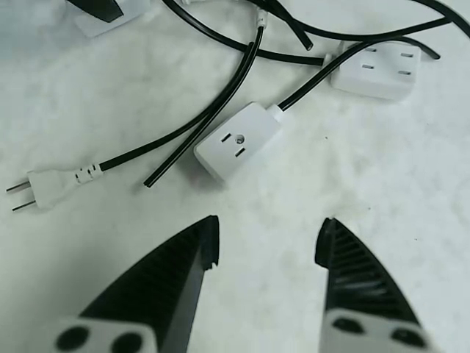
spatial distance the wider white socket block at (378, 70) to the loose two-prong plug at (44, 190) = 21.0 cm
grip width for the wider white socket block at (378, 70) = 4.2 cm
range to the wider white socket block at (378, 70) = 19.9 cm
